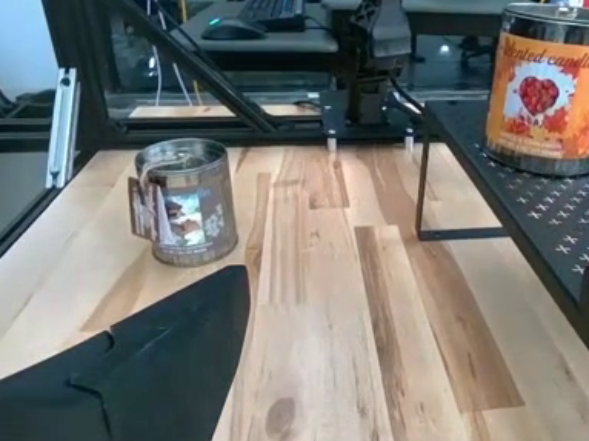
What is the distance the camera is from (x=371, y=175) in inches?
23.81

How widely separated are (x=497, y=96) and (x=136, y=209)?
0.983ft

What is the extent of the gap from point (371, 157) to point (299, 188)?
4.94 inches

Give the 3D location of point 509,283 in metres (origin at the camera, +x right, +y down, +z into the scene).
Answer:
(0.185, 0.055, 0.408)

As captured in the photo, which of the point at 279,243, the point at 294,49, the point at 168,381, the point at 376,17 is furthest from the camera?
the point at 294,49

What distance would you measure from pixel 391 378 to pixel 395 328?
0.05m

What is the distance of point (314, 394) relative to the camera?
32.8 cm

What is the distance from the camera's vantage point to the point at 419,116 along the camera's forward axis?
69.4 centimetres

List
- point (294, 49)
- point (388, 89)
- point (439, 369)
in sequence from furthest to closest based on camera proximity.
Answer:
point (294, 49) → point (388, 89) → point (439, 369)

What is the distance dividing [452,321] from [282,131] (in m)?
0.40

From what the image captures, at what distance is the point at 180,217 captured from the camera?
0.43m

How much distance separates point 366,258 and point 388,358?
122mm

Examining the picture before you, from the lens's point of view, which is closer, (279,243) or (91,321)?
(91,321)

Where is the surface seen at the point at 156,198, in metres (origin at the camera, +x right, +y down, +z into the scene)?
(-0.108, -0.018, 0.422)

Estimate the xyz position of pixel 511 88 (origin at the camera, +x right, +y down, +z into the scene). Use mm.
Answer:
(126, -77, 272)

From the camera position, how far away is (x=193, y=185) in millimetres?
423

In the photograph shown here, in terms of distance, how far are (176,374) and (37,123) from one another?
0.75 m

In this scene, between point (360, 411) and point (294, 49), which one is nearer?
point (360, 411)

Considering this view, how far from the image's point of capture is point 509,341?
35.1 centimetres

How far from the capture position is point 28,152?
27.68 inches

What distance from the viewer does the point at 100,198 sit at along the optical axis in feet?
1.92

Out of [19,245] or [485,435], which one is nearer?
[485,435]

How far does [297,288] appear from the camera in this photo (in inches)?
16.72
